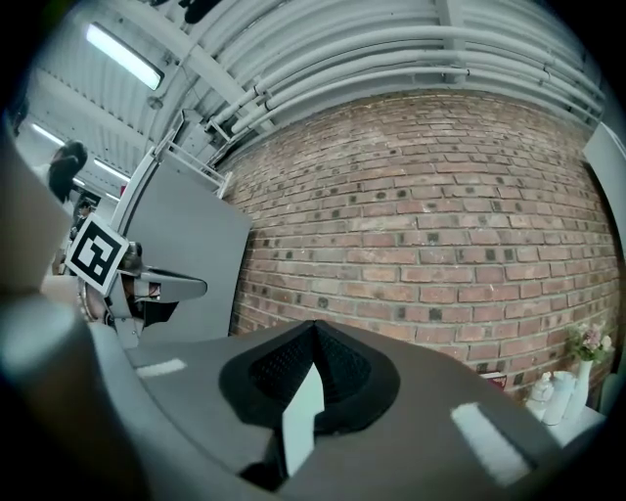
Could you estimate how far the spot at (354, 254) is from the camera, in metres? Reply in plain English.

Close to 0.506 m.

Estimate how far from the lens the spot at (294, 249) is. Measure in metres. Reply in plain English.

Somewhere near 0.634 m.

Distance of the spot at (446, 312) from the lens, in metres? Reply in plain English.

The depth is 0.321 m.

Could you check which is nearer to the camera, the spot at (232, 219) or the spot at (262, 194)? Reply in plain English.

The spot at (232, 219) is the nearer one.

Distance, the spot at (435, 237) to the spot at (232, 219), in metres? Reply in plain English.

Estimated: 0.808 m.

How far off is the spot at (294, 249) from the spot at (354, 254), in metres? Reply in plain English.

That's roughly 0.261 m.

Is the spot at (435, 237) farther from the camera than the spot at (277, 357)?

Yes

